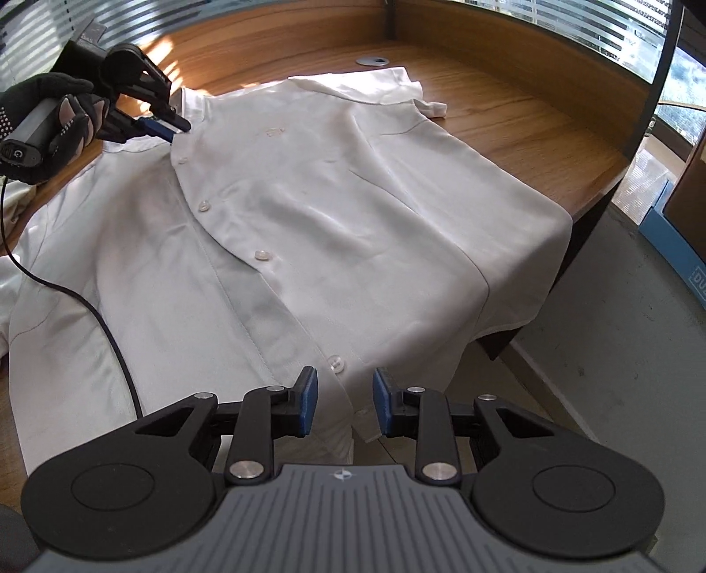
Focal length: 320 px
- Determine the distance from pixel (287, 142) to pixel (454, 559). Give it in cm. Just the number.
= 36.6
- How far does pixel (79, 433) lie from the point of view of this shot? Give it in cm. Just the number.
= 16.4
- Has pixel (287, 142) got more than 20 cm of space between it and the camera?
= yes
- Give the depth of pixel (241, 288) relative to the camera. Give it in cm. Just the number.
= 22.4
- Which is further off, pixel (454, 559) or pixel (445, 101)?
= pixel (445, 101)
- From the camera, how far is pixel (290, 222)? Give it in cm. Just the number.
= 25.7
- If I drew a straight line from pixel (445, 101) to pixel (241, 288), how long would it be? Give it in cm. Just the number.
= 37.9
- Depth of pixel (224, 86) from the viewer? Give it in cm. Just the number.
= 47.3
